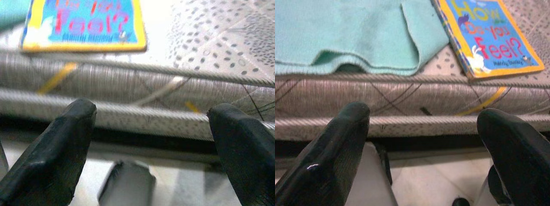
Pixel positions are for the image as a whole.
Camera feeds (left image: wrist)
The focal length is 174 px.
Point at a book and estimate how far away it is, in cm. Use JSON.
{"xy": [81, 25], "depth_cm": 26.1}
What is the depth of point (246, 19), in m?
0.287
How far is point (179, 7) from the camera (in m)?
0.299
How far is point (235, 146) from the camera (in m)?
0.074
